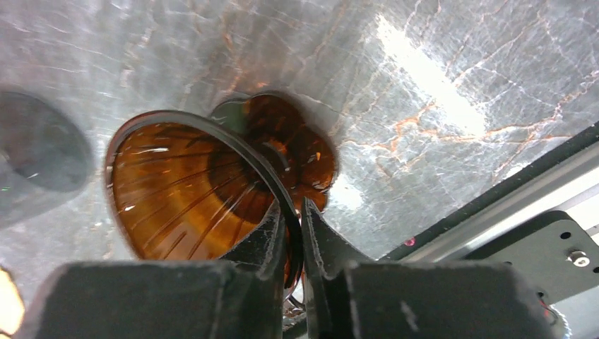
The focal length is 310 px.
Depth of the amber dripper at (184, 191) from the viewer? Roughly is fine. 7 inches
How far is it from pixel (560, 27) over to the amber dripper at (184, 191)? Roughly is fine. 9 inches
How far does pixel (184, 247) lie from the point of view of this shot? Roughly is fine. 7 inches
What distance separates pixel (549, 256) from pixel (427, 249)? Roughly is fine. 3 inches
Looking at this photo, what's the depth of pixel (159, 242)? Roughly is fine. 7 inches
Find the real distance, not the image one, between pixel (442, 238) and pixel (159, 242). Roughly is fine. 8 inches
